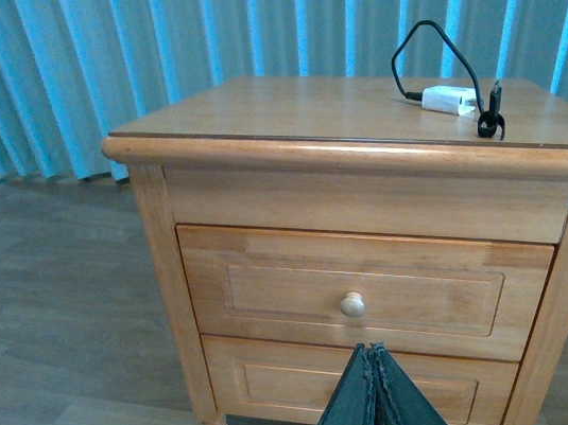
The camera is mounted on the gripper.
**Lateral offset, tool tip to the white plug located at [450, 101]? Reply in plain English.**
12.0 cm right to line up with the white plug located at [450, 101].

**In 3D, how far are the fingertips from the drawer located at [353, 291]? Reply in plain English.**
It measures 34.0 cm.

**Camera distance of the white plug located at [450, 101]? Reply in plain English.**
43.1 cm, roughly.

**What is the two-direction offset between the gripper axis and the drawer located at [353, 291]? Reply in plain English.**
The sideways and vertical offset from the gripper's axis to the drawer located at [353, 291] is 2.1 cm right and 18.0 cm down.

